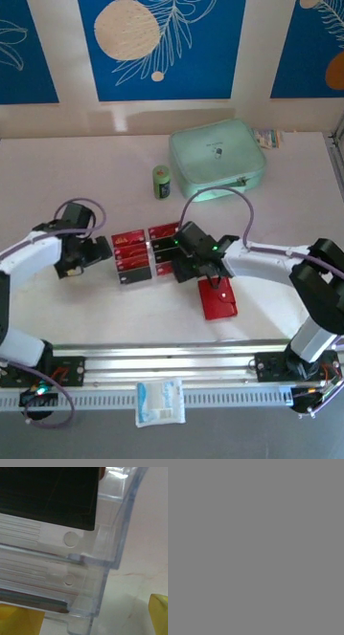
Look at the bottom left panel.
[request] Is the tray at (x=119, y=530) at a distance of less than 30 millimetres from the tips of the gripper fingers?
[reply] no
